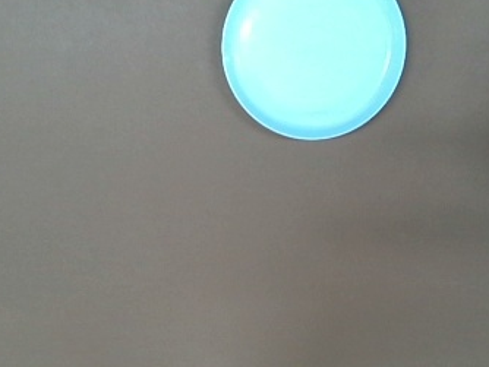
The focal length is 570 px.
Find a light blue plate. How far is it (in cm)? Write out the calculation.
Pixel: (314, 38)
Endpoints: (223, 46), (404, 46)
Span in pixels = 404 - 223 = 181 px
Real span ≈ 18.4 cm
Distance = focal length · real span / span in pixels = 570 · 18.4 / 181 = 57.9 cm
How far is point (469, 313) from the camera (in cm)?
65.5
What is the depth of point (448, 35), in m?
0.583
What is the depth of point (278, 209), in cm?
63.2
